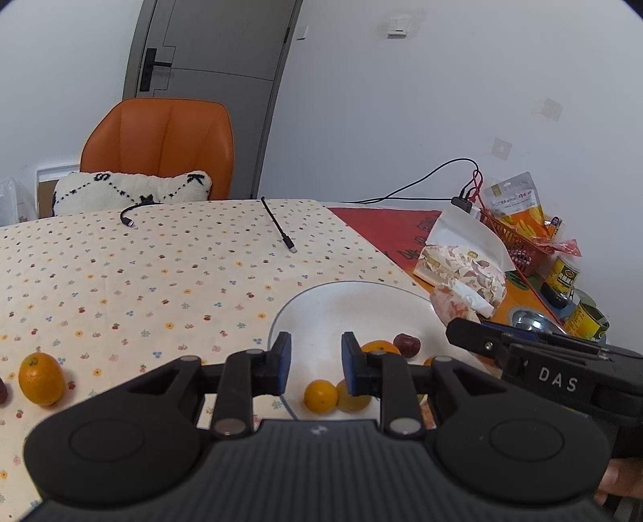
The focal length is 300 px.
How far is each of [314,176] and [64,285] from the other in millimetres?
1263

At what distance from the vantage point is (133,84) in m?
1.070

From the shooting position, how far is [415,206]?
94.5 cm

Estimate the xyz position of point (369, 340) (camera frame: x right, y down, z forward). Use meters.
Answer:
(0.049, 0.069, 0.278)

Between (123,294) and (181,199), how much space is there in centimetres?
50.4

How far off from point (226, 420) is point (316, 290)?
8.42 inches

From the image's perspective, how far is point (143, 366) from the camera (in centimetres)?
19.6

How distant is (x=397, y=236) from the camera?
1.845ft

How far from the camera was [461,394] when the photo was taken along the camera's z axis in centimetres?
7.0

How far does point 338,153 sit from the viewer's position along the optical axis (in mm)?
1233

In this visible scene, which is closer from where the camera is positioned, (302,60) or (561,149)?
(561,149)

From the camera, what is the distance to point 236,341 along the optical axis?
0.248m

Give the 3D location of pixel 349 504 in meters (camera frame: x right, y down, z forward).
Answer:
(0.005, 0.040, 0.038)

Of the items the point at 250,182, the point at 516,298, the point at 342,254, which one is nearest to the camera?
the point at 342,254

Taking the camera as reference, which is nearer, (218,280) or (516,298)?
(218,280)

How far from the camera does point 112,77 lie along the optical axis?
986mm

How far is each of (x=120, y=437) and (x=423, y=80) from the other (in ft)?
3.657
